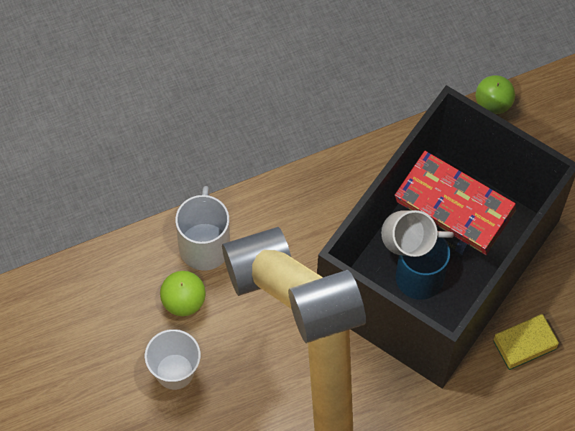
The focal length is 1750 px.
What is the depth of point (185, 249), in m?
2.97
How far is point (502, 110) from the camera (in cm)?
312.0
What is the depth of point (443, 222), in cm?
286.9
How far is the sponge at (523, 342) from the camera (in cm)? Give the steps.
Physical size ~ 9.6 cm
Endpoints: (500, 353), (551, 330)
Size in pixels = sqrt((551 - 500)**2 + (353 - 330)**2) = 56 px
Depth = focal length * physical size / size in pixels = 1750 * 9.6 / 56 = 300.0 cm
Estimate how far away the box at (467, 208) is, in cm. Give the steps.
Physical size ~ 18.2 cm
Endpoints: (409, 174), (502, 230)
Size in pixels = sqrt((502 - 409)**2 + (230 - 174)**2) = 109 px
Depth = focal length * physical size / size in pixels = 1750 * 18.2 / 109 = 292.2 cm
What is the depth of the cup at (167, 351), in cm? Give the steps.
Physical size ~ 9.7 cm
Endpoints: (153, 337), (193, 376)
Size in pixels = sqrt((193 - 153)**2 + (376 - 337)**2) = 56 px
Depth = focal length * physical size / size in pixels = 1750 * 9.7 / 56 = 303.1 cm
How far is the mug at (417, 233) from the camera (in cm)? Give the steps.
Physical size ~ 11.7 cm
Endpoints: (382, 233), (453, 233)
Size in pixels = 453 - 382 = 71 px
Depth = focal length * physical size / size in pixels = 1750 * 11.7 / 71 = 288.4 cm
